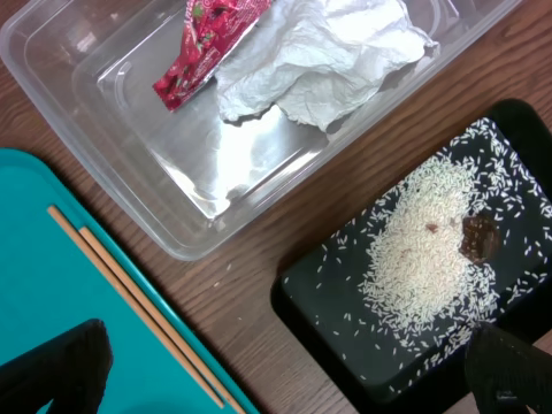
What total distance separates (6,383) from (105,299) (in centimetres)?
30.5

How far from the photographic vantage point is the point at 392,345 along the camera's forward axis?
1.154 feet

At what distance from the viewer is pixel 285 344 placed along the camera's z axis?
0.353m

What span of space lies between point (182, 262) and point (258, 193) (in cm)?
9.4

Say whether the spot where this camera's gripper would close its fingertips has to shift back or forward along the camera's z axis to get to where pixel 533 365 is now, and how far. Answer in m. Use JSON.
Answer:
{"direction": "back", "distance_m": 0.026}

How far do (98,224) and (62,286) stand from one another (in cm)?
7.1

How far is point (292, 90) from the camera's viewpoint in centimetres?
31.2

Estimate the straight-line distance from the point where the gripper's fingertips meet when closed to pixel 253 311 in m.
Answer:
0.264

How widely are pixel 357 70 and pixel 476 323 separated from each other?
10.33 inches

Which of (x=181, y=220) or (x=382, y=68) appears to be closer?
(x=382, y=68)

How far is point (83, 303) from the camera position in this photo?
1.125 feet

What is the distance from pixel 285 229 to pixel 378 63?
16.0cm

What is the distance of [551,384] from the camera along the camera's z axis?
64 mm

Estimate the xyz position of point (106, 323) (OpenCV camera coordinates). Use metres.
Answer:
(-0.155, 0.107, 0.345)

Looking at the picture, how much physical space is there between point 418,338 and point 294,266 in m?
0.138

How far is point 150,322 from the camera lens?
0.341 meters

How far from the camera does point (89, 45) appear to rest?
30.0 cm

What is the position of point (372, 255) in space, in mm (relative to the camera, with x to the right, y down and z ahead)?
(89, 45, 343)

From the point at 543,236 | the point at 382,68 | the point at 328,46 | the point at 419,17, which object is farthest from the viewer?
the point at 543,236

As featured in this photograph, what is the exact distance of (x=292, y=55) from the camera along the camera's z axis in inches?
10.49

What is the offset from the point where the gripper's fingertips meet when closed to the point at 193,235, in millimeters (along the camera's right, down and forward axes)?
(-75, -9, 238)

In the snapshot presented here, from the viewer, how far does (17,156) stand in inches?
12.71

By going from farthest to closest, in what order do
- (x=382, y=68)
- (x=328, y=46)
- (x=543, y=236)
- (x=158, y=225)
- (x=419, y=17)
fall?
(x=543, y=236) > (x=419, y=17) > (x=382, y=68) > (x=328, y=46) > (x=158, y=225)

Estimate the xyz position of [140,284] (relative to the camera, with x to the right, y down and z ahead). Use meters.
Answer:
(-0.121, 0.070, 0.337)

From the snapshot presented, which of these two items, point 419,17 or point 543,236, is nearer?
point 419,17

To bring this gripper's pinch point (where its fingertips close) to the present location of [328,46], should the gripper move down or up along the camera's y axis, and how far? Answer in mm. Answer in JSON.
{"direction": "up", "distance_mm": 151}

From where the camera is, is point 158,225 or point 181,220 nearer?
point 158,225
